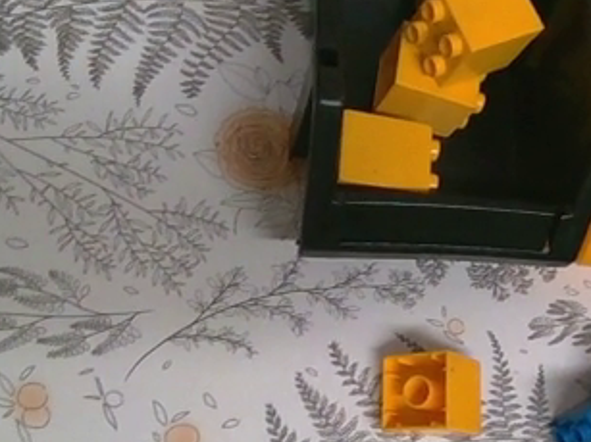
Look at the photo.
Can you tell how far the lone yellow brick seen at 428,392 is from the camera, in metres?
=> About 0.297 metres.
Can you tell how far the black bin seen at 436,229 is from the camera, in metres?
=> About 0.300 metres.
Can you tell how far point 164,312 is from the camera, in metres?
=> About 0.311 metres.
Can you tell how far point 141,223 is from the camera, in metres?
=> About 0.323 metres.
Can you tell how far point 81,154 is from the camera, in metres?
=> About 0.330 metres.
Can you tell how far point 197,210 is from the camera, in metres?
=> About 0.328 metres.
